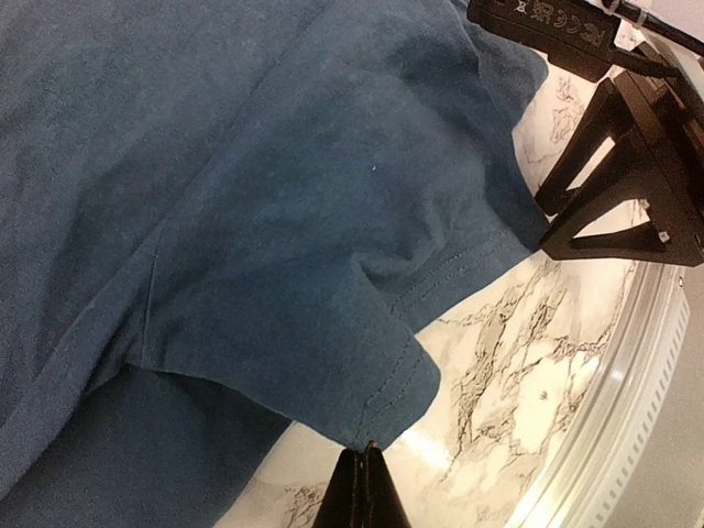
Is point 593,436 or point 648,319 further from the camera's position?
point 648,319

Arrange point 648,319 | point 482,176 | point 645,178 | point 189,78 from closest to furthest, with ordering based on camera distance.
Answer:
point 645,178 → point 189,78 → point 482,176 → point 648,319

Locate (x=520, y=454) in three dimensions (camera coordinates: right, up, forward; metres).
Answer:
(0.090, -0.101, 0.175)

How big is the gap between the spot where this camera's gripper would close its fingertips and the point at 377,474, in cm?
1.9

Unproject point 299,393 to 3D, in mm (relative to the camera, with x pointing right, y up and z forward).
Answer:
(-21, -43, 124)

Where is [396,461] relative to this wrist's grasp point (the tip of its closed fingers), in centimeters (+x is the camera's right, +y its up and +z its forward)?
(1.6, -3.1, 5.7)

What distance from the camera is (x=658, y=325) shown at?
239mm

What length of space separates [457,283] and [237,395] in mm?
106

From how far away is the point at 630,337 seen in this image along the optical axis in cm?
22.0

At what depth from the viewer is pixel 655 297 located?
239 millimetres

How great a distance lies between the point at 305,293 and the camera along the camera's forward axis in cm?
13.0

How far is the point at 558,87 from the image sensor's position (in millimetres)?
213

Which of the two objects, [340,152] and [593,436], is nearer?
[340,152]

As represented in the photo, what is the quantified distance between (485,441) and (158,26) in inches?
9.93

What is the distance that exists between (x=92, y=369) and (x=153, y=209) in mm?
63

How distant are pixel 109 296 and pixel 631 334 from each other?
12.32 inches

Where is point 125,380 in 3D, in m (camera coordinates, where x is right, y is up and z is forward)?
(-0.085, -0.040, 0.113)

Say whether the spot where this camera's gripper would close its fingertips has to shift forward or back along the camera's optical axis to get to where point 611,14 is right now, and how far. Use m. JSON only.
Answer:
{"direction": "back", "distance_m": 0.018}

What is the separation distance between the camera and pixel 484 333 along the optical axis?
6.72 inches

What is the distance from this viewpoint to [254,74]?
13.6cm

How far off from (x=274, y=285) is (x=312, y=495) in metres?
0.09

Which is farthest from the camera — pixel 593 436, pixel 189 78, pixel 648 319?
pixel 648 319

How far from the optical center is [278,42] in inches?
5.46

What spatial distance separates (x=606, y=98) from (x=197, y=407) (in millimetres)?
219

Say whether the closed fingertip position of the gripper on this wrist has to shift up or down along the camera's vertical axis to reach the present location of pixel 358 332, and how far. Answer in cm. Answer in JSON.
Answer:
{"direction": "up", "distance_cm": 3.1}

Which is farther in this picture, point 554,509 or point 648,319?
point 648,319

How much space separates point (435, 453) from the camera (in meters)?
0.16
